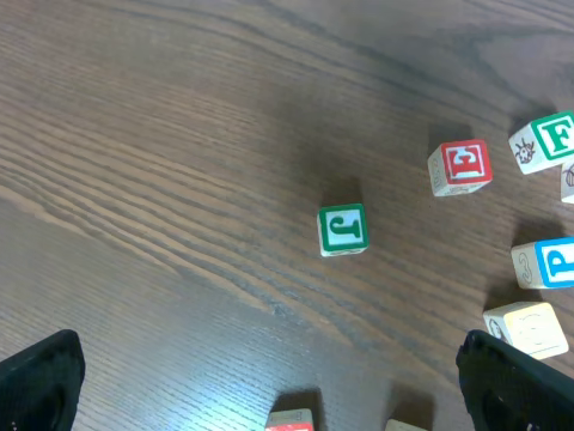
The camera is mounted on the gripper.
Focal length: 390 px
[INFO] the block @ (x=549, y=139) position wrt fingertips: 0.190 metres right, 0.005 metres up, 0.184 metres forward
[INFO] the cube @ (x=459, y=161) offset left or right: 0.130 metres right
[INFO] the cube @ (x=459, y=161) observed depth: 0.261 metres
